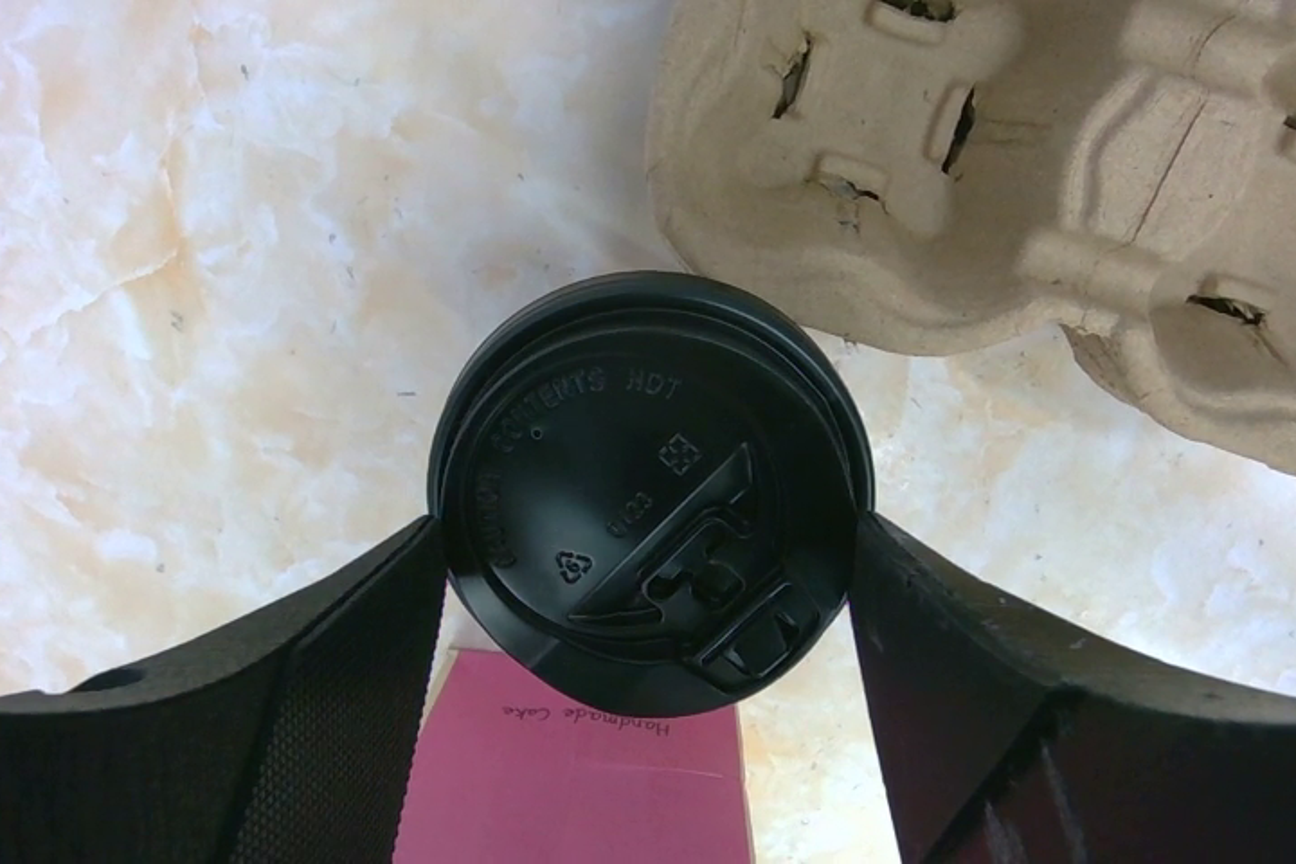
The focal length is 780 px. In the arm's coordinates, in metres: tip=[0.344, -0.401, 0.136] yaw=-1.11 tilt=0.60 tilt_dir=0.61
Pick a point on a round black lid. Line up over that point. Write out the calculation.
Round black lid: at (654, 472)
Going straight down, the gripper lands at: (648, 533)
Error right in the picture ≈ 0.001 m
Error up in the picture ≈ 0.013 m
Picture right, in the arm's axes = (cos(yaw), sin(yaw)) = (cos(-1.11), sin(-1.11)) = (0.445, -0.896)
Picture up, in the arm's axes = (-sin(yaw), cos(yaw)) = (0.896, 0.445)
Move = error right * picture right + error up * picture up = 0.001 * (0.445, -0.896) + 0.013 * (0.896, 0.445) = (0.012, 0.005) m
Goal = tip + move = (0.344, -0.401) + (0.012, 0.005) = (0.356, -0.396) m
Length of the move = sqrt(0.012^2 + 0.005^2) = 0.013 m
Already lined up (within 0.02 m)? 0.013 < 0.02, so yes
